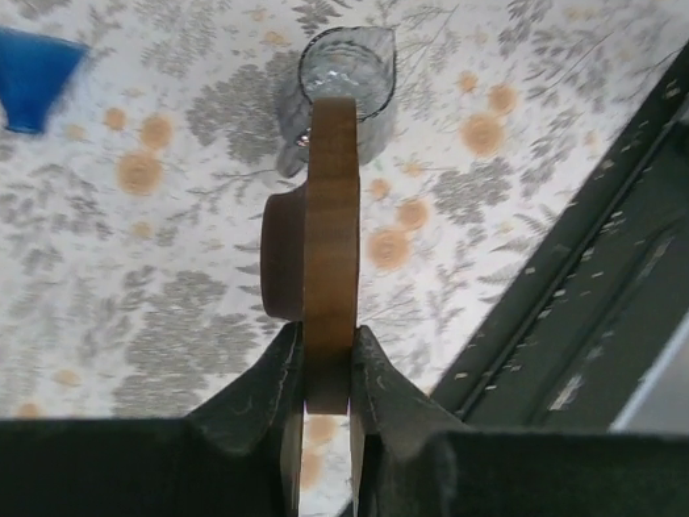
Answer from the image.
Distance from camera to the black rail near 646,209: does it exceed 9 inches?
yes
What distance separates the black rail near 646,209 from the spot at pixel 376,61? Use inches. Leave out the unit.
12.3
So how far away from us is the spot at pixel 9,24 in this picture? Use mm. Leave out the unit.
459
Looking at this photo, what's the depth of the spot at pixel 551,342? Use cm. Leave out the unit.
49.3
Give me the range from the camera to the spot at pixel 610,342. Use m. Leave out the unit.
0.498
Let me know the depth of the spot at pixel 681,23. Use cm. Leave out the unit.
53.9
